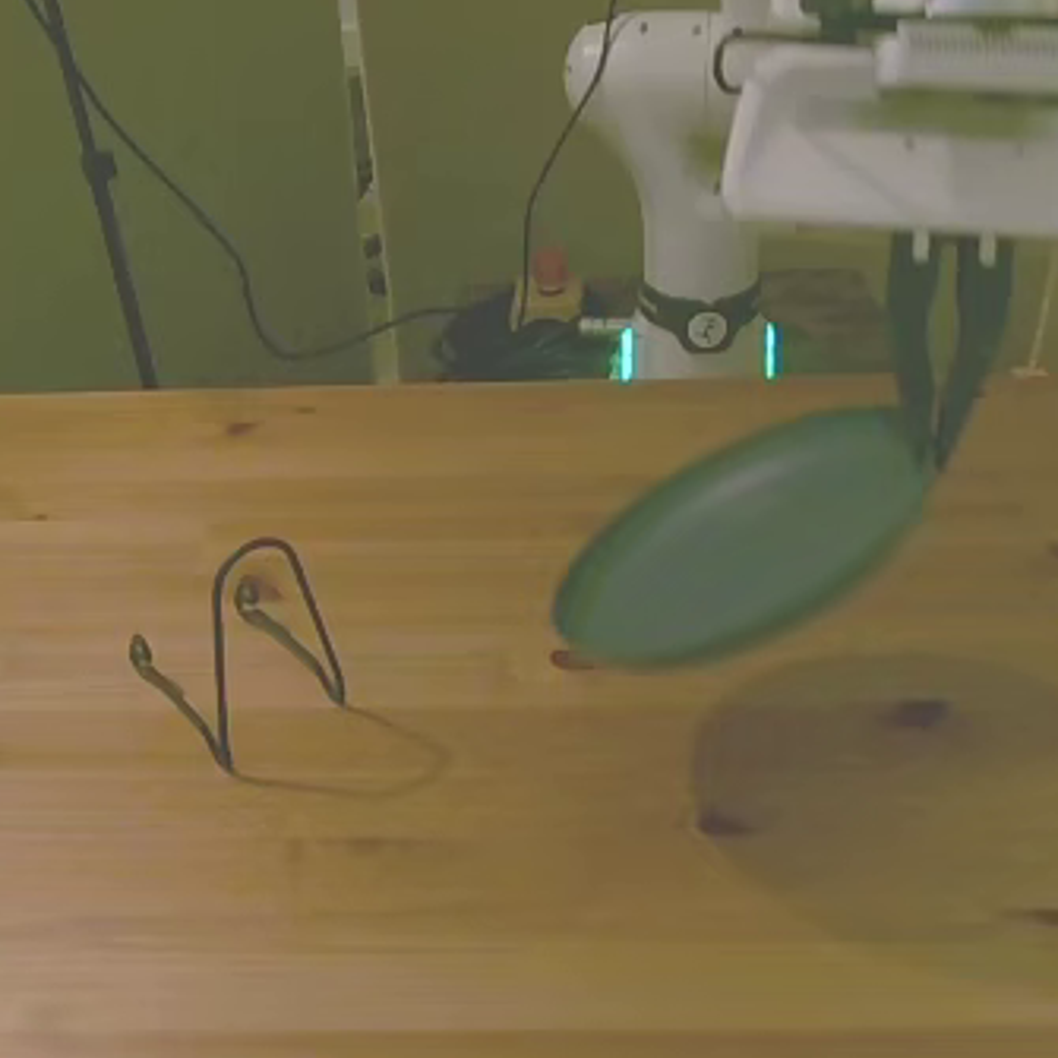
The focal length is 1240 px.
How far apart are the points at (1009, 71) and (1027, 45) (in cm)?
1.6
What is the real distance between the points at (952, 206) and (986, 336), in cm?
5.6
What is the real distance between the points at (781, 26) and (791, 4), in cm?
0.9
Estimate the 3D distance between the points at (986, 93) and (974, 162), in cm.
3.0
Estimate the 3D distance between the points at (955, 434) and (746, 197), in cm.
13.3
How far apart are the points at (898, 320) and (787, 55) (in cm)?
12.1
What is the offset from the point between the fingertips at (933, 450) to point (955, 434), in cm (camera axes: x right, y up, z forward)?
0.5, 0.6, -1.2
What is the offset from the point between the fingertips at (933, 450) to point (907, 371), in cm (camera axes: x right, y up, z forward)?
-1.3, 3.3, -0.8
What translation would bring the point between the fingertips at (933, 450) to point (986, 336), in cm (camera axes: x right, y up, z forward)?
1.8, 4.7, -1.3
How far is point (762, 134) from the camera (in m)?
0.53
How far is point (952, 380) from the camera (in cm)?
51.6
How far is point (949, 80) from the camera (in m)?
0.52
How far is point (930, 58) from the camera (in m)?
0.51
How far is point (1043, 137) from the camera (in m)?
0.51
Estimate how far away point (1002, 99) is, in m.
0.51
